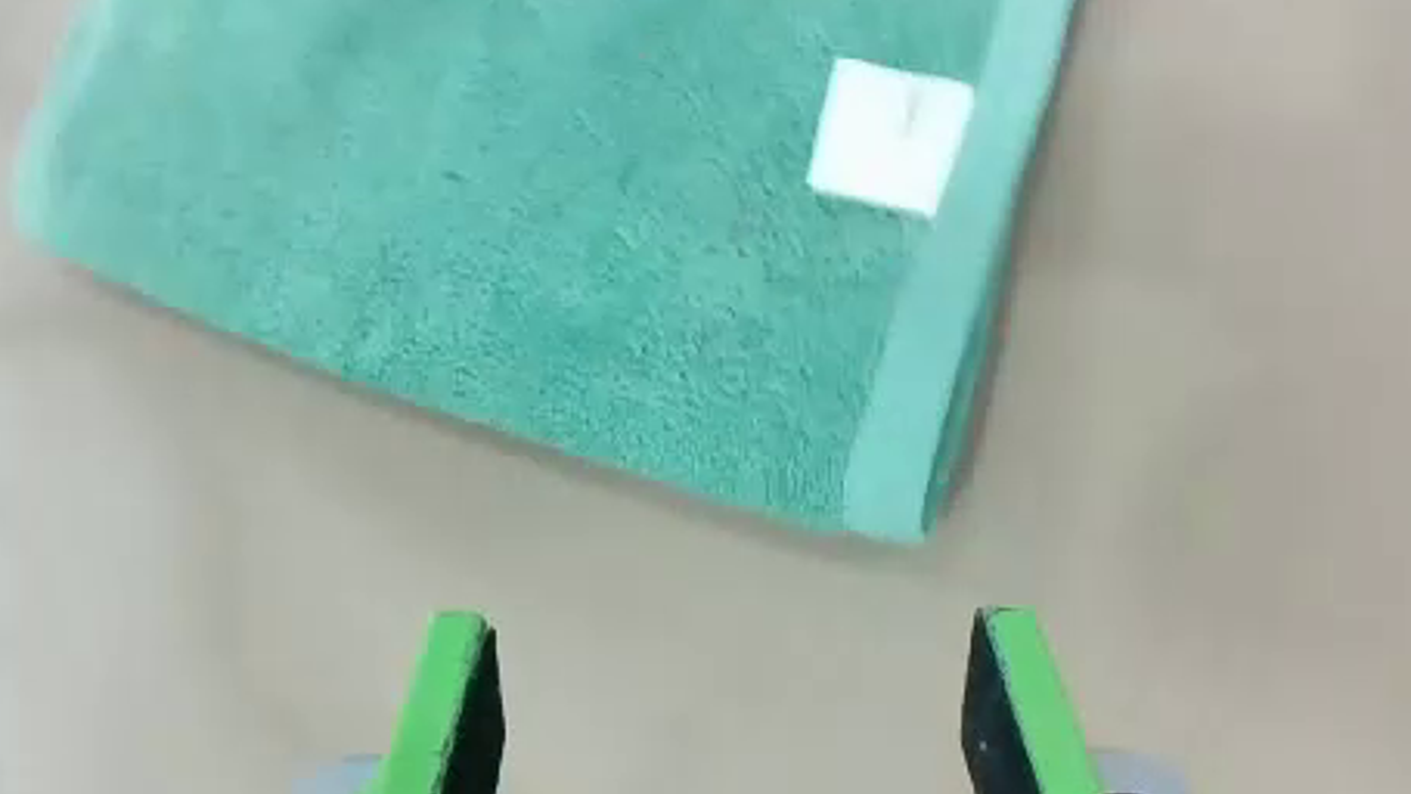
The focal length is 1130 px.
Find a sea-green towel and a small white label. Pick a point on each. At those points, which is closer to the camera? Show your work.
Sea-green towel: at (435, 94), depth ≈ 31.2 cm
Small white label: at (891, 125), depth ≈ 26.1 cm
Depths: 26.1 < 31.2
Closer: small white label
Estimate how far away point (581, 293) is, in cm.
30.0
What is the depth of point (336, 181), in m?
0.33
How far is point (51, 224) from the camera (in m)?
0.39
